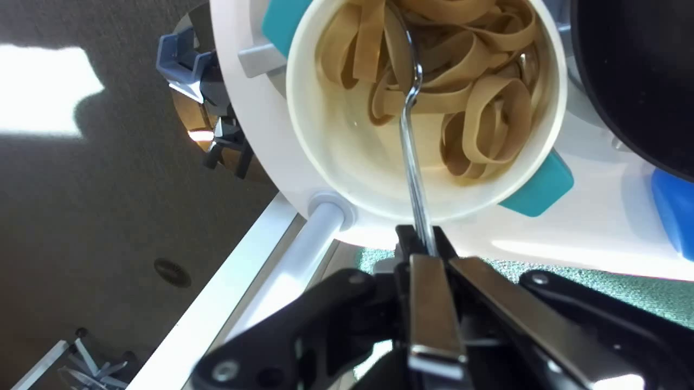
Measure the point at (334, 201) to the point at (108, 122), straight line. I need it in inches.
61.3in
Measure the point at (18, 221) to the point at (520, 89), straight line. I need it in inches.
107.8in
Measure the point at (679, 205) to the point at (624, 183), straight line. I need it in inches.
1.3in
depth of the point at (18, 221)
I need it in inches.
85.2in
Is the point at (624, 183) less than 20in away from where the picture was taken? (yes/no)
yes
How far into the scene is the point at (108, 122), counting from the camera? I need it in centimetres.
154.8cm
